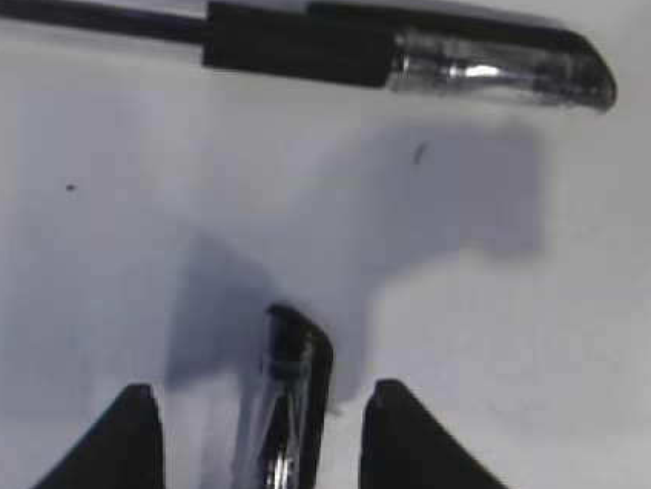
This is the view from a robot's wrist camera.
### Pixel (x=92, y=243) is how far from the camera? Report lengths in inches. Answer in JSON.
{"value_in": 4.9}

### Pixel (x=329, y=102) is how far from the camera? Report lengths in inches. Answer in JSON.
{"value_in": 5.0}

### Pixel (x=140, y=228) is how far from the camera? Report lengths in inches. Answer in JSON.
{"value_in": 4.9}

### Pixel (x=229, y=475) is how far from the camera? Report lengths in inches. Answer in JSON.
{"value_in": 5.4}

